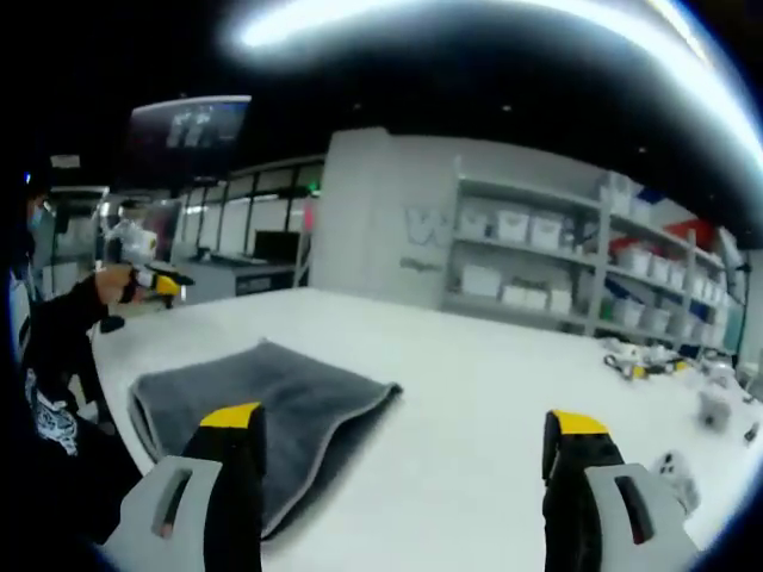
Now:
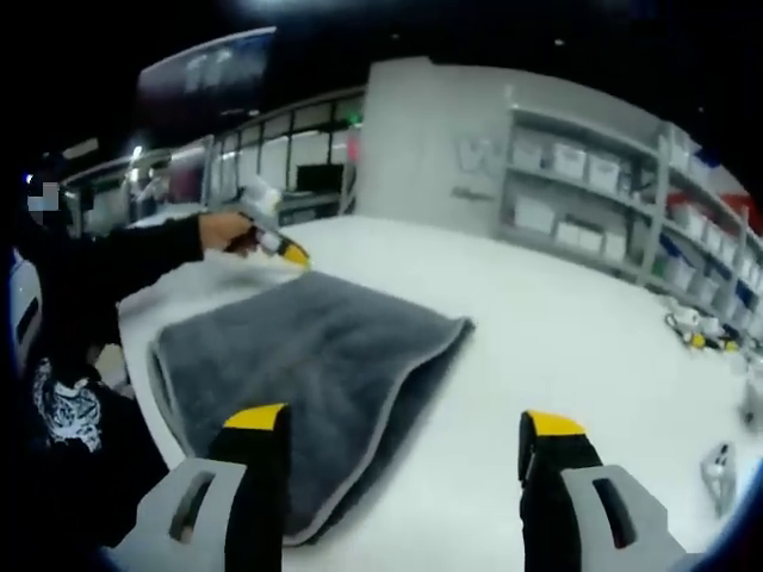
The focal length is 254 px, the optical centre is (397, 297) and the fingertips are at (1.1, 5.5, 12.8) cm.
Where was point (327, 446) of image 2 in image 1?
[278, 474]
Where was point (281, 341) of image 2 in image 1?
[243, 397]
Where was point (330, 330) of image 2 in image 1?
[282, 392]
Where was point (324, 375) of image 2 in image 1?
[277, 424]
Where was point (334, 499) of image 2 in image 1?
[283, 511]
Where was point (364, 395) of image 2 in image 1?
[306, 440]
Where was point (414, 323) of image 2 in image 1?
[348, 387]
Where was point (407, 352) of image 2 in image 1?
[340, 408]
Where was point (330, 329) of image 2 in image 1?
[282, 391]
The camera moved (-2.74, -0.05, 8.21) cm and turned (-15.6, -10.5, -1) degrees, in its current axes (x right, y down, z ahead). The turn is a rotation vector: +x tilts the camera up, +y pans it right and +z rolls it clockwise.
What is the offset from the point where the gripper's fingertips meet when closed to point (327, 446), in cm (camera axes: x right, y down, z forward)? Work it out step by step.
Match in image 1: (278, 474)
Lens distortion: too large to triangulate
Depth by eye ≈ 16.9 cm
Right of the camera ≈ -5.5 cm
Down from the camera ≈ 11.7 cm
Offset = (right, down, depth) − fingertips = (-5.5, 11.7, 16.9) − (1.1, 5.5, 12.8) = (-6.6, 6.2, 4.1) cm
Between the fingers? no
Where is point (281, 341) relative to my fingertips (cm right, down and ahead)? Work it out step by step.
Match in image 1: (243, 397)
Lens distortion: too large to triangulate
Depth by eye ≈ 27.8 cm
Right of the camera ≈ -13.8 cm
Down from the camera ≈ 5.3 cm
Offset = (right, down, depth) − fingertips = (-13.8, 5.3, 27.8) − (1.1, 5.5, 12.8) = (-14.9, -0.2, 15.0) cm
Between the fingers? no
